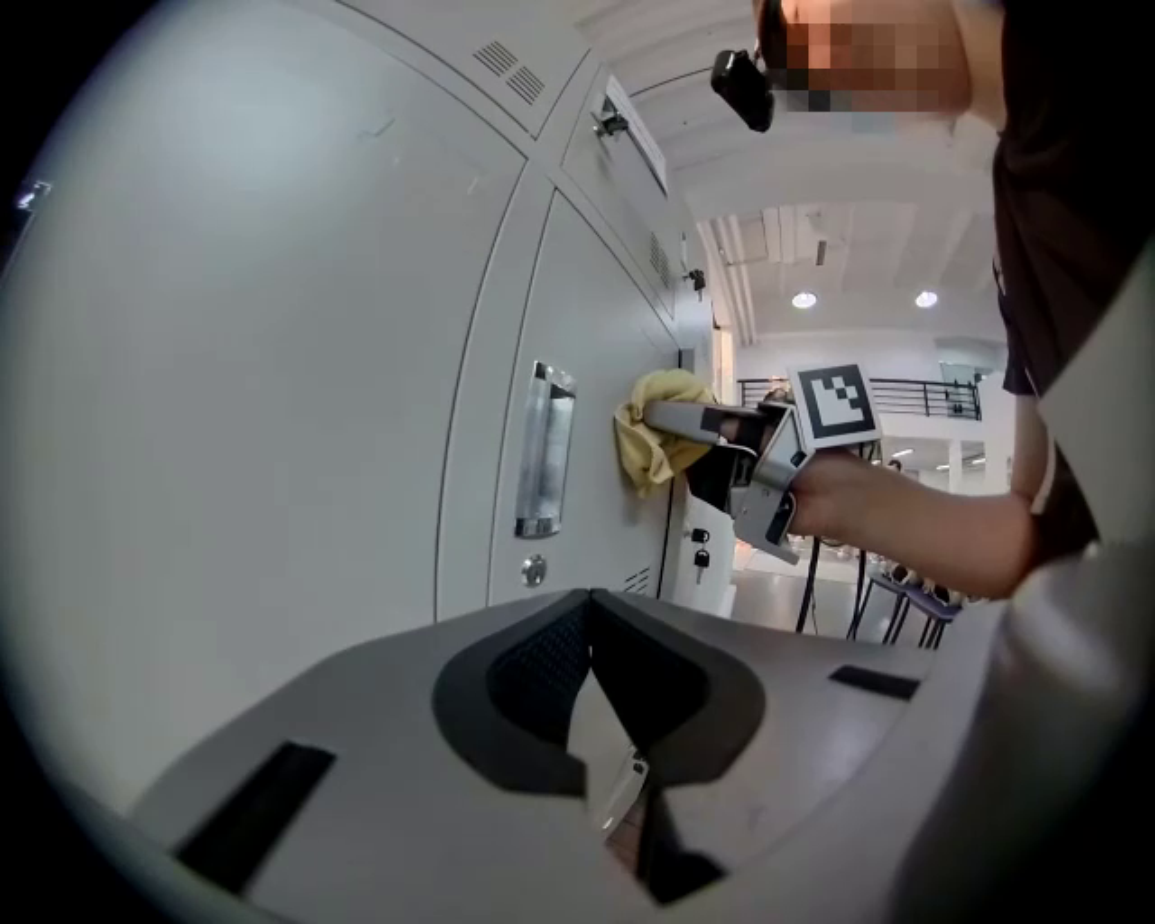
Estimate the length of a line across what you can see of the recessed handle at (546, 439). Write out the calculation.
Real size ~ 10.9 cm
Opposite edges: (536, 538), (554, 369)
Size in pixels = sqrt((554 - 536)**2 + (538 - 369)**2) = 170 px
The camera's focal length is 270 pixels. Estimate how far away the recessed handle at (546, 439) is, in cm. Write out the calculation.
Depth = focal length * real size / size in pixels = 270 * 10.9 / 170 = 17.3 cm
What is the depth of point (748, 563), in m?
3.014
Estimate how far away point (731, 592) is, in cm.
92.8
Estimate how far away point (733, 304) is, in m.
4.406
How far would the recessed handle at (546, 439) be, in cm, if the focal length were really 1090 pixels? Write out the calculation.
Depth = focal length * real size / size in pixels = 1090 * 10.9 / 170 = 69.9 cm
